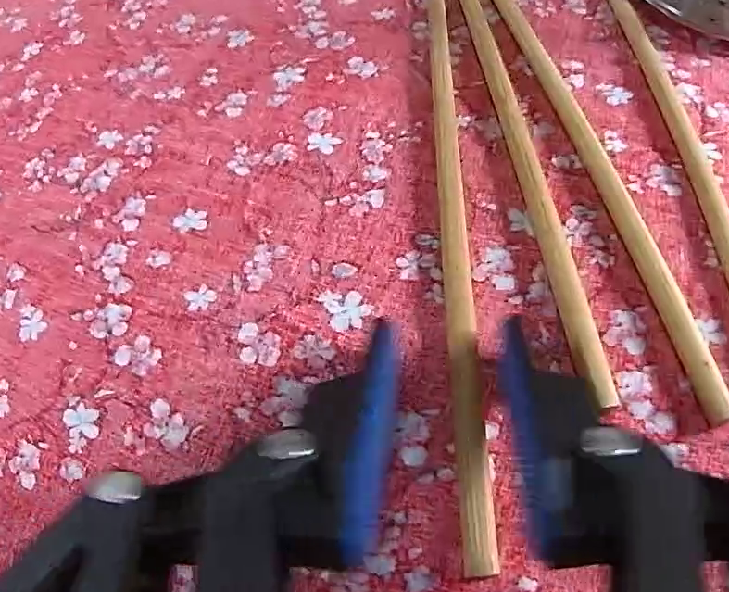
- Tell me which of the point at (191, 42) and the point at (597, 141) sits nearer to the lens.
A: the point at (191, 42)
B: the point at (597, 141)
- B
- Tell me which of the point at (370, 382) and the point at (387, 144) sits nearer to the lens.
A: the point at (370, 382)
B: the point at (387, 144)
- A
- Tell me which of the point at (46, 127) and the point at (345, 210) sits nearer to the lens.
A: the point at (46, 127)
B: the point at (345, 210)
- B
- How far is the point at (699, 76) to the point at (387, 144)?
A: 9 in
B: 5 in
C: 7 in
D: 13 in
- B
